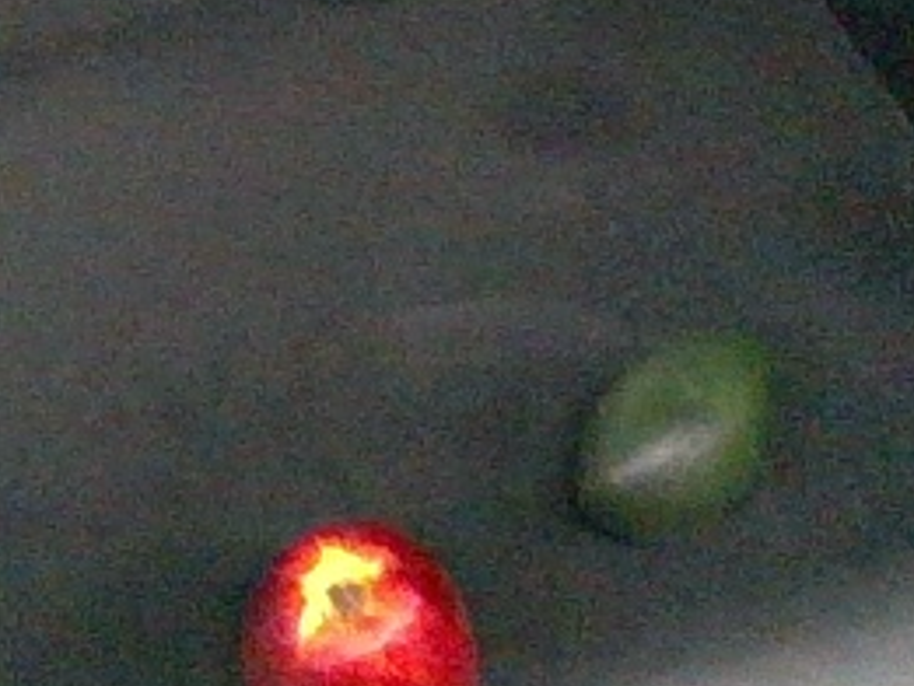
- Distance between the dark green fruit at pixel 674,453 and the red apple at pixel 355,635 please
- It comes to 12.9 centimetres.
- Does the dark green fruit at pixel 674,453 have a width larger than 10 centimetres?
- No
